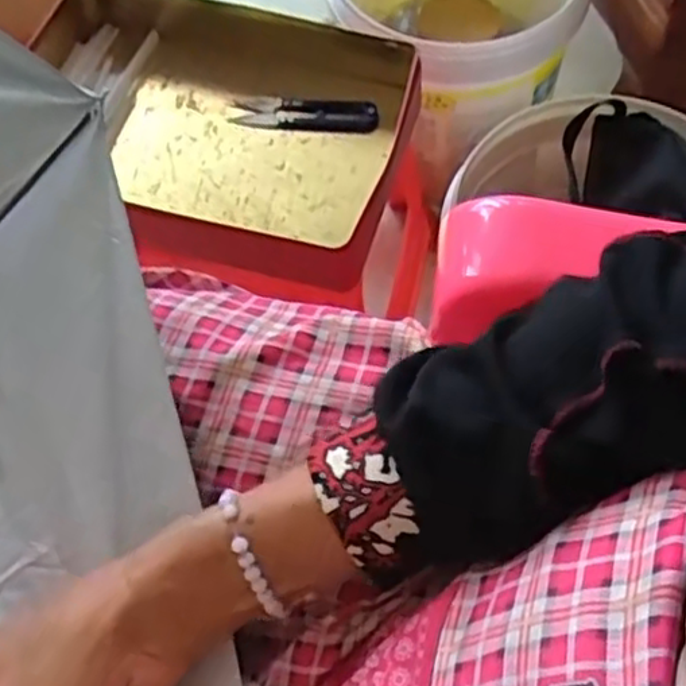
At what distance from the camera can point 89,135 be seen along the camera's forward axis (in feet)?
1.341

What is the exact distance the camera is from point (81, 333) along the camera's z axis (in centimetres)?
41.8

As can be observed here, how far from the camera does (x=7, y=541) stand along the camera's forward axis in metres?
0.432

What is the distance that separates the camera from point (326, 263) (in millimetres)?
591

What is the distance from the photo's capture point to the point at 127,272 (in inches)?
15.97

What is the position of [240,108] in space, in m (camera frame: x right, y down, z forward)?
(-0.082, -0.189, 0.694)

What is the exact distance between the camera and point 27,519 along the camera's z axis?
0.430 meters

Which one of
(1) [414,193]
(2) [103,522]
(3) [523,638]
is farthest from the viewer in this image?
(1) [414,193]

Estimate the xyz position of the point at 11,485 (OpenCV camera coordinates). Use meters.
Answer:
(-0.164, 0.071, 0.435)

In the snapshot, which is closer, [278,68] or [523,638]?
[523,638]

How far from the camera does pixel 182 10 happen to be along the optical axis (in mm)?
690

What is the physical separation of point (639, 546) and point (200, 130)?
515 millimetres

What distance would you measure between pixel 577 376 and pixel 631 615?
9.2cm

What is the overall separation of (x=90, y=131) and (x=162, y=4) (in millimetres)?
336

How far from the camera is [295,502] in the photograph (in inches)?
13.55

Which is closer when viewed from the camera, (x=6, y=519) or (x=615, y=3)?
(x=6, y=519)

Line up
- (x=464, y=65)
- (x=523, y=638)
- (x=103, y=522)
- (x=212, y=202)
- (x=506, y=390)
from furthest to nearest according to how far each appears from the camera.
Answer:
(x=464, y=65)
(x=212, y=202)
(x=103, y=522)
(x=506, y=390)
(x=523, y=638)

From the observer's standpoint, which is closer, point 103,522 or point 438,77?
point 103,522

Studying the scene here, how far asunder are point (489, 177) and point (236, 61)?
0.250m

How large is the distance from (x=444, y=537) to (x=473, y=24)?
781mm

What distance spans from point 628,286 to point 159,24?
20.60 inches

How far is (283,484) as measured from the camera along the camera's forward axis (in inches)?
13.76

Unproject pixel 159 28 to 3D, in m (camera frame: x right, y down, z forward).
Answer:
(-0.150, -0.259, 0.717)
